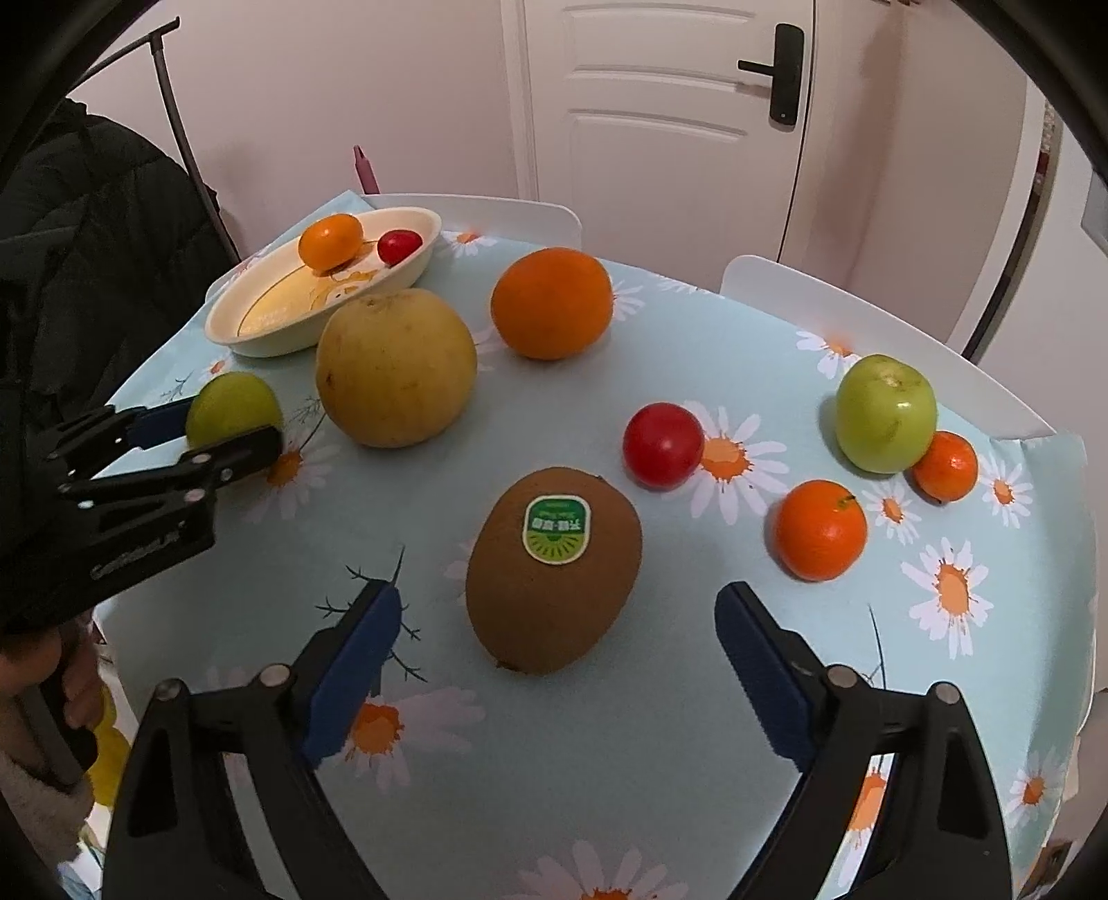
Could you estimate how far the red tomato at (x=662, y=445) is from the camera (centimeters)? 14.7cm
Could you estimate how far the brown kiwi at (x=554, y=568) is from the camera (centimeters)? 10.8cm
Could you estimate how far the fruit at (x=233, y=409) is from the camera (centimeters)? 14.4cm
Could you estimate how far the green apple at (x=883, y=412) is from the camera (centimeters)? 13.5cm
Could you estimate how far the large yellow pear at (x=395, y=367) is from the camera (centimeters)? 14.5cm
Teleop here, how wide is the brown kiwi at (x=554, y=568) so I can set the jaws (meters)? 0.046m
